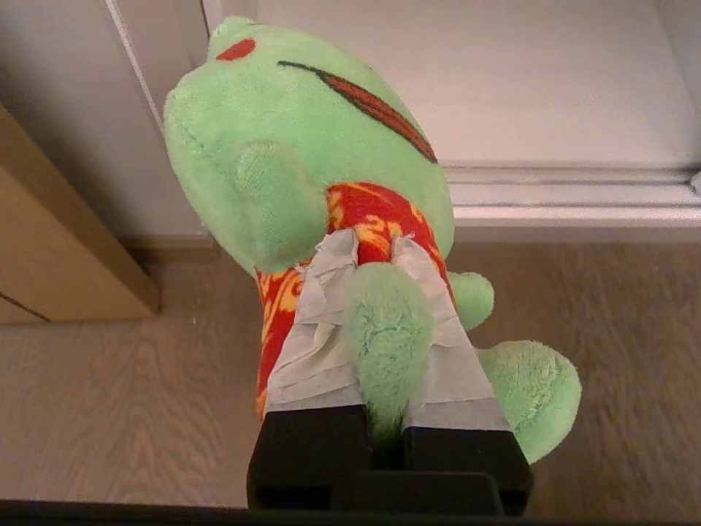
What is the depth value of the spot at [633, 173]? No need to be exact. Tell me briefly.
In camera coordinates, the spot at [633, 173] has a depth of 78 cm.
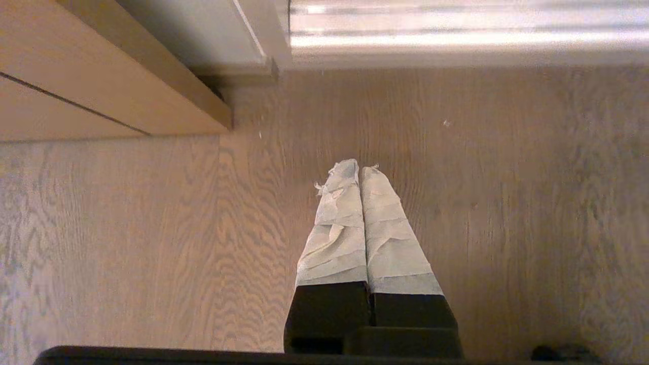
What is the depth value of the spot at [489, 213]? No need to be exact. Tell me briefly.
In camera coordinates, the spot at [489, 213] has a depth of 59 cm.
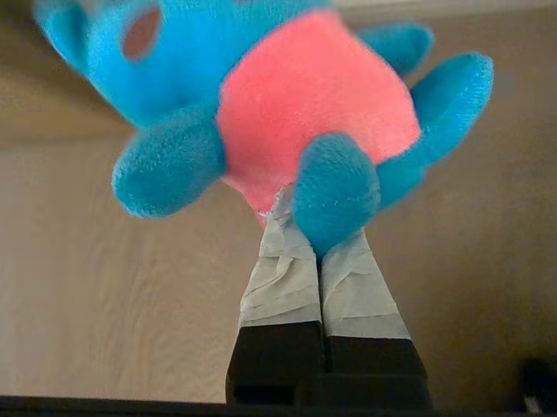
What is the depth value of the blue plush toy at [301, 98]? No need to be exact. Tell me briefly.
In camera coordinates, the blue plush toy at [301, 98] has a depth of 13 cm.
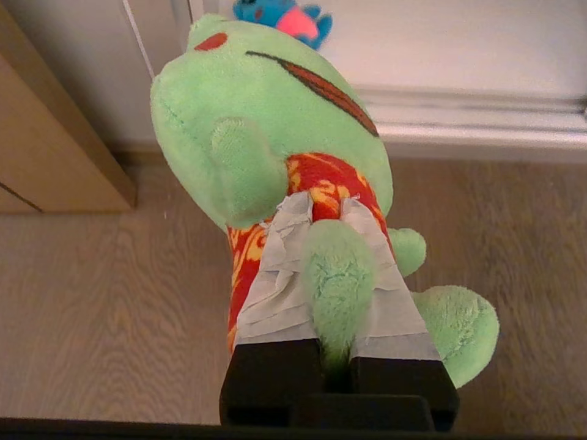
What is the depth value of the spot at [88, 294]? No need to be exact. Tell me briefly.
In camera coordinates, the spot at [88, 294] has a depth of 64 cm.
